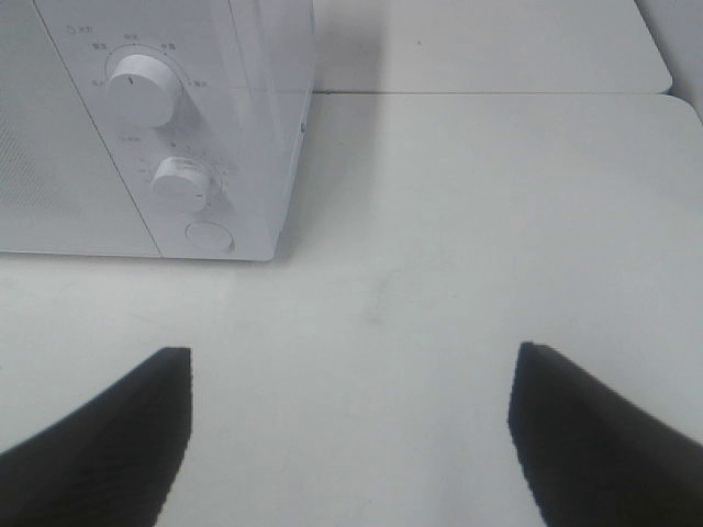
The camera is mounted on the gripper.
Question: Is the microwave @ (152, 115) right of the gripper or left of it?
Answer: left

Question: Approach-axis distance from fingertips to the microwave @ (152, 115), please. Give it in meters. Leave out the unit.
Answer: 0.220

